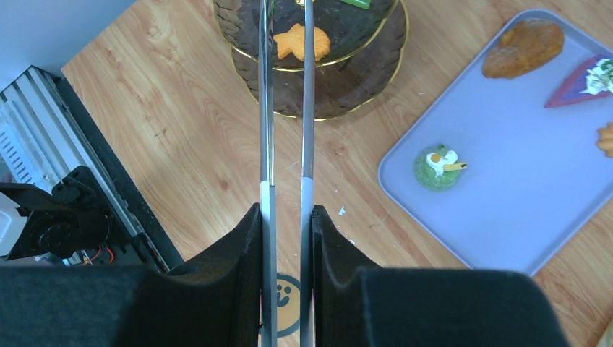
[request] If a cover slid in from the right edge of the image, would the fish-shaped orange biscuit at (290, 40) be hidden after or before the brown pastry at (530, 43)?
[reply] after
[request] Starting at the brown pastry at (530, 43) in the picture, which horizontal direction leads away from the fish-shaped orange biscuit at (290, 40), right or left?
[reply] right
